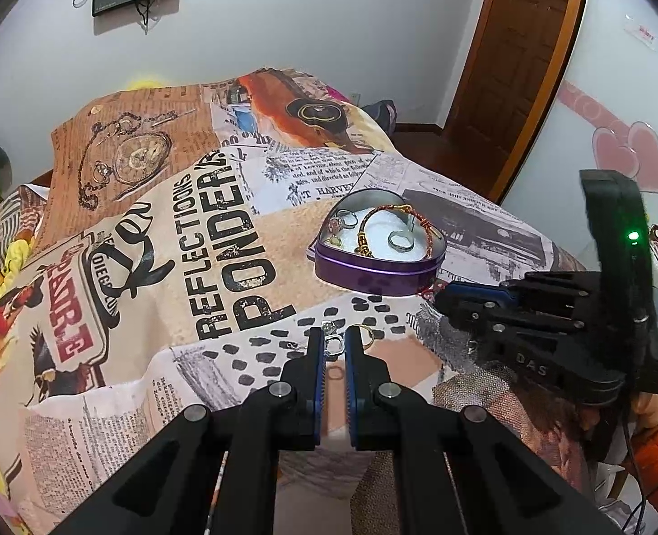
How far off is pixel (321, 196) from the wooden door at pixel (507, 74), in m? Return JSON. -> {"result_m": 1.933}
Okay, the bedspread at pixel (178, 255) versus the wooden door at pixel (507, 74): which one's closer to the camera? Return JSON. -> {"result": "bedspread"}
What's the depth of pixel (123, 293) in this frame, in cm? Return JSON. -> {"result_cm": 18.4}
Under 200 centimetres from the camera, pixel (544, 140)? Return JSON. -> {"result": true}
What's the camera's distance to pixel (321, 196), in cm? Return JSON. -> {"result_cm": 27.8}
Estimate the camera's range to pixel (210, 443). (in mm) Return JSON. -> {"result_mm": 62}
